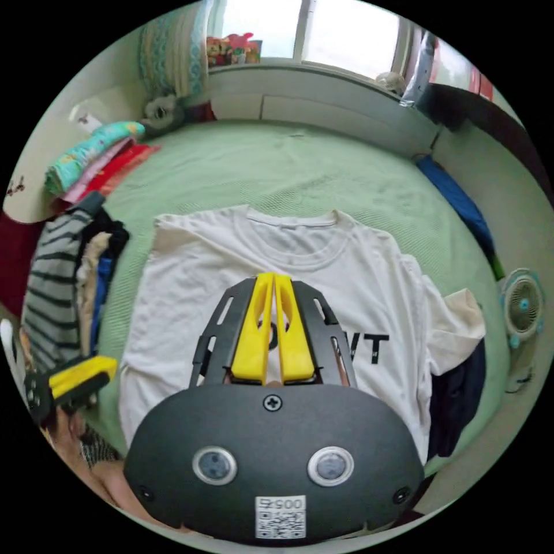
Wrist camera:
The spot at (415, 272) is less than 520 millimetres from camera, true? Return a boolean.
true
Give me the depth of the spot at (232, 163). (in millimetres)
It's 426 millimetres away.
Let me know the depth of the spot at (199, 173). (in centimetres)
Roughly 39.1 centimetres.
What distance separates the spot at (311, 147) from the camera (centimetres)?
I'd say 54.9 centimetres.
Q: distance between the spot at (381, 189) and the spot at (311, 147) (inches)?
Around 14.1 inches, point to point.
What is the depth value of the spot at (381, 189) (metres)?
Depth: 0.428 metres.
